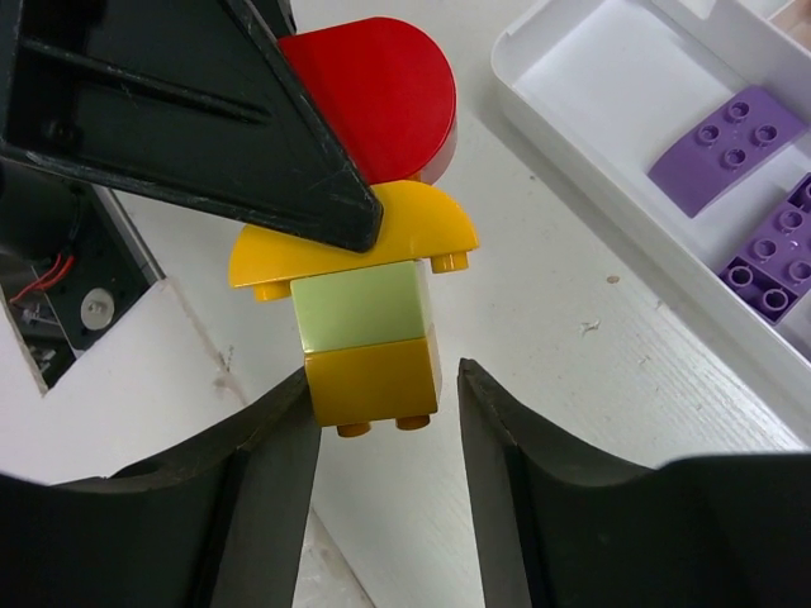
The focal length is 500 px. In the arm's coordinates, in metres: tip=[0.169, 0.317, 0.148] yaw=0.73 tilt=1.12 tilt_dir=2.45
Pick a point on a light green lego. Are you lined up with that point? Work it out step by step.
Light green lego: at (375, 304)
Spot straight below the gripper: (390, 372)
Offset right in the picture ≈ 0.007 m (as if seen from straight overhead; perspective puts the point's pixel left of the landing spot)
Offset up in the picture ≈ 0.014 m
Picture right, in the arm's axes = (cos(yaw), sin(yaw)) = (cos(0.73), sin(0.73)) = (0.745, 0.667)
Picture up, in the arm's axes = (-sin(yaw), cos(yaw)) = (-0.667, 0.745)
Move = offset right × picture right + offset up × picture up = 0.007 × (0.745, 0.667) + 0.014 × (-0.667, 0.745) = (-0.004, 0.015) m
New position = tip + move = (0.169, 0.317) + (-0.004, 0.015) = (0.165, 0.332) m
Length of the move = √((-0.004)² + 0.015²) = 0.016 m
Lined up (within 0.02 m)? 0.016 < 0.02, so yes
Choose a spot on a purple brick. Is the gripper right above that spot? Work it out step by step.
Purple brick: at (750, 127)
Spot straight below the gripper: (390, 372)
Offset right in the picture ≈ 0.140 m
Offset up in the picture ≈ 0.114 m
Picture right, in the arm's axes = (cos(yaw), sin(yaw)) = (cos(0.73), sin(0.73)) = (0.745, 0.667)
Picture up, in the arm's axes = (-sin(yaw), cos(yaw)) = (-0.667, 0.745)
Move = offset right × picture right + offset up × picture up = 0.140 × (0.745, 0.667) + 0.114 × (-0.667, 0.745) = (0.028, 0.178) m
New position = tip + move = (0.169, 0.317) + (0.028, 0.178) = (0.197, 0.495) m
Length of the move = √(0.028² + 0.178²) = 0.180 m
Lined up (within 0.02 m)? 0.180 ≥ 0.02, so no
